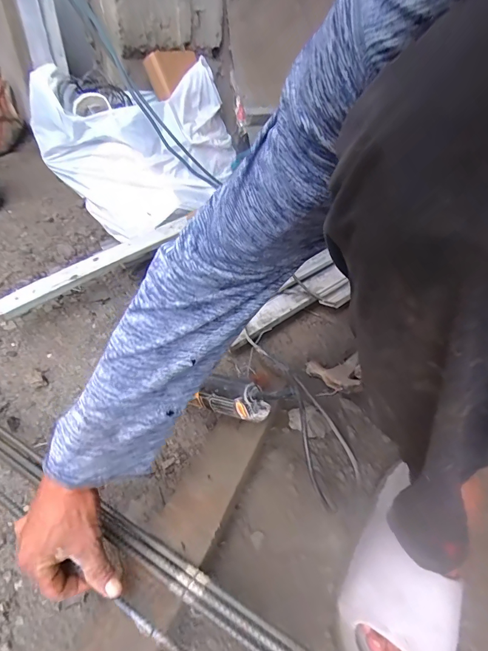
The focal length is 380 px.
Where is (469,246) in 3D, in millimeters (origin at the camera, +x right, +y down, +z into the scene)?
(71, -25, 118)

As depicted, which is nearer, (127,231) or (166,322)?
(166,322)

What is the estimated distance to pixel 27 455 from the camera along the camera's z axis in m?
0.529

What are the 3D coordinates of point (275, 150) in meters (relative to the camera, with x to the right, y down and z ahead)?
(0.021, -0.115, 0.247)

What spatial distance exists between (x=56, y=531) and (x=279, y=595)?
0.895 ft

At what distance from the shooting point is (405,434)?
0.778 ft

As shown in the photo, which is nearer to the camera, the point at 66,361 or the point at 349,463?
the point at 349,463

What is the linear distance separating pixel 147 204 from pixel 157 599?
2.411 feet

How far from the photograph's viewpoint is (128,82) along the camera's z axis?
2.766 ft

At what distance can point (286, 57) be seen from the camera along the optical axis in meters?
1.062

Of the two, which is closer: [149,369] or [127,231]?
[149,369]

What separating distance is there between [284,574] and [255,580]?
0.038 m

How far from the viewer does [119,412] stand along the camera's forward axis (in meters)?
0.357

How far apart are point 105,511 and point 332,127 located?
474mm

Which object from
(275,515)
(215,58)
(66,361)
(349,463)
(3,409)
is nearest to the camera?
(275,515)

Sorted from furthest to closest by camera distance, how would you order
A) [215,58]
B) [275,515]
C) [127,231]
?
[215,58] > [127,231] > [275,515]

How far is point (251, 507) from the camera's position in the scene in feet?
1.675

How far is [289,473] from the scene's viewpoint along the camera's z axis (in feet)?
1.772

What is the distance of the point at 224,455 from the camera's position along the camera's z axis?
53.0 cm

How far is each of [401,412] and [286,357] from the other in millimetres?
527

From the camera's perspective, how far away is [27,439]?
60.9 centimetres

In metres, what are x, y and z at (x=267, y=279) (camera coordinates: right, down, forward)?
(0.022, -0.043, 0.346)

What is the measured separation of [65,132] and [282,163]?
0.729m
